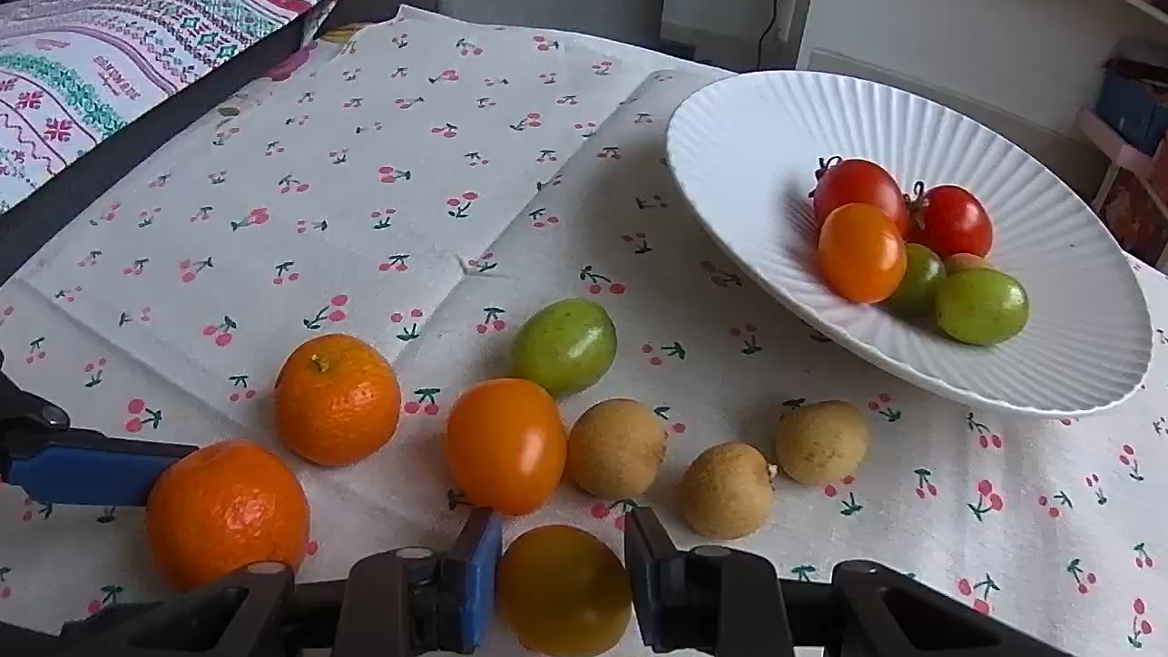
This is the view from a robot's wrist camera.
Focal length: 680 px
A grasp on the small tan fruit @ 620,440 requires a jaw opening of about 25 millimetres.
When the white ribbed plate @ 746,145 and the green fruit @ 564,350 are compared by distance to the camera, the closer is the green fruit.
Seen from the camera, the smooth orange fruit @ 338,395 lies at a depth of 171 millimetres.
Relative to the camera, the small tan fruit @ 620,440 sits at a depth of 172 millimetres.
